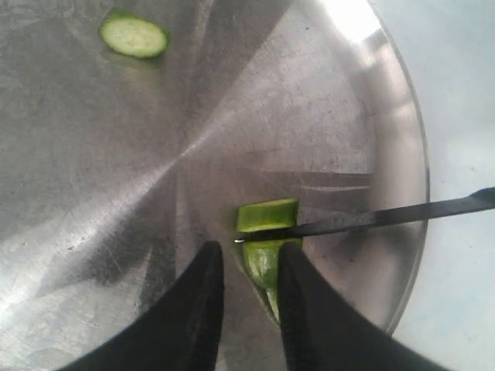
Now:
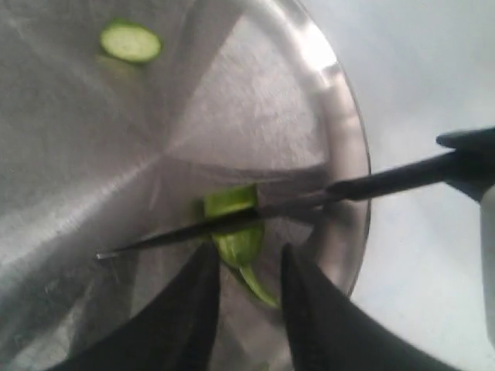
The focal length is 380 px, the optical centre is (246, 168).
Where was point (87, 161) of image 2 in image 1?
[96, 170]
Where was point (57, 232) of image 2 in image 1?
[69, 248]
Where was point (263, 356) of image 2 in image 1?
out of view
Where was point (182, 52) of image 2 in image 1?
[198, 41]
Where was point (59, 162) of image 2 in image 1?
[68, 174]
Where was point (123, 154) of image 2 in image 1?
[135, 160]
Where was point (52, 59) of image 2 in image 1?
[56, 62]
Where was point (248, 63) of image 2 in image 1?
[275, 45]
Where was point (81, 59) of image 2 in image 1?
[87, 60]
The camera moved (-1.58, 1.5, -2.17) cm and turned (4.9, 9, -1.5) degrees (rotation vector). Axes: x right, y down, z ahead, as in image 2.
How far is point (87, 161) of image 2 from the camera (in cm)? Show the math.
In image 1: (96, 170)
Lens distortion: small
With the camera's turn undone = (96, 170) rotated by (-4.9, -9, 1.5) degrees = (21, 199)
Shift in x = 21 − 87 = -66 px
Pixels from centre = 21 − 246 = -225 px
Depth = (focal length × move right − pixels from centre × move ahead) / shift = (380 × (-1.58) − (-225) × (-2.17)) / (-66) = (-600.4 − 488.25) / (-66) = -1088.65 / (-66) = 16.5 cm
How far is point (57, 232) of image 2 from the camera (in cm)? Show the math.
In image 1: (69, 248)
Lens distortion: small
With the camera's turn undone = (69, 248) rotated by (-4.9, -9, 1.5) degrees = (-18, 286)
Shift in x = -18 − 57 = -75 px
Pixels from centre = -18 − 246 = -264 px
Depth = (focal length × move right − pixels from centre × move ahead) / shift = (380 × (-1.58) − (-264) × (-2.17)) / (-75) = (-600.4 − 572.88) / (-75) = -1173.28 / (-75) = 15.6 cm
